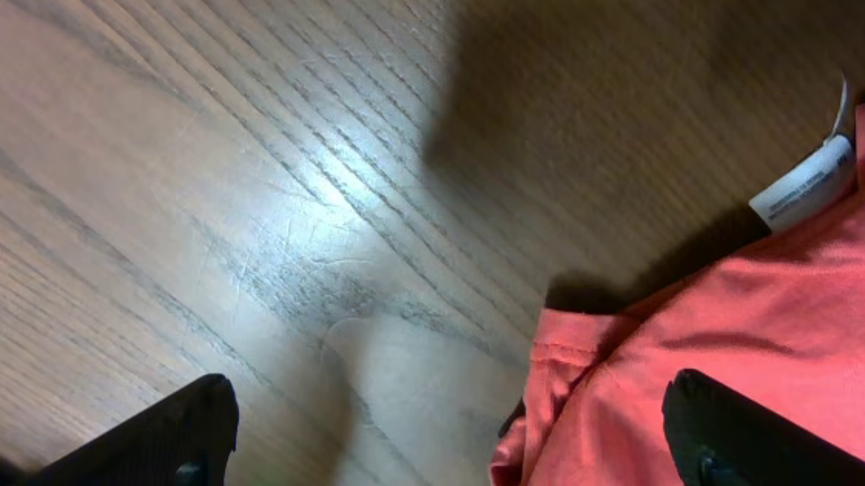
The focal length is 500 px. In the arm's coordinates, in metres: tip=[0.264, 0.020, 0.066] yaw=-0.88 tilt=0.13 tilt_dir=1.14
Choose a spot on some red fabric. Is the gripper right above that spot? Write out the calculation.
Red fabric: at (805, 320)
Where the gripper would land: (461, 245)
Gap right in the picture ≈ 0.105 m
Gap up in the picture ≈ -0.014 m
Picture right, in the arm's axes = (cos(yaw), sin(yaw)) = (cos(-0.88), sin(-0.88)) = (0.637, -0.771)
Picture up, in the arm's axes = (-sin(yaw), cos(yaw)) = (0.771, 0.637)
Move = gap right × picture right + gap up × picture up = 0.105 × (0.637, -0.771) + (-0.014) × (0.771, 0.637) = (0.056, -0.090) m
New position = tip + move = (0.264, 0.020) + (0.056, -0.090) = (0.320, -0.070) m
Length of the move = √(0.056² + (-0.090)²) = 0.106 m
Lined up (within 0.02 m)? 0.106 ≥ 0.02, so no
